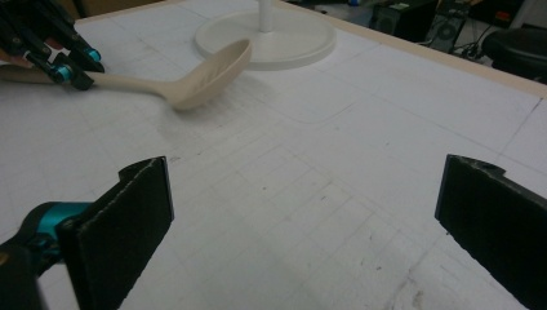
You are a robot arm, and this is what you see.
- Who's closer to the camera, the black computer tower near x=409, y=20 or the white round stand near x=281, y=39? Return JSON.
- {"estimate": "white round stand"}
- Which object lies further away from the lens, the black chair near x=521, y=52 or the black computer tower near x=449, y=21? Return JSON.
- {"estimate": "black computer tower"}
